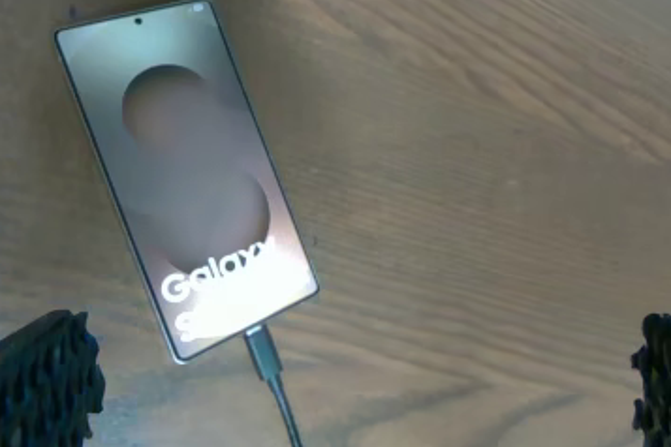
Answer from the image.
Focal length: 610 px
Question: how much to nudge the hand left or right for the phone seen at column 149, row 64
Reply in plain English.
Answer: It comes to 0.110m left.

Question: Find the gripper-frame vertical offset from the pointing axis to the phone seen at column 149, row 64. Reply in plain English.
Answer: Move the gripper 0.026m down.

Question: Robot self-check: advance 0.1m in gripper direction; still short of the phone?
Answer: yes

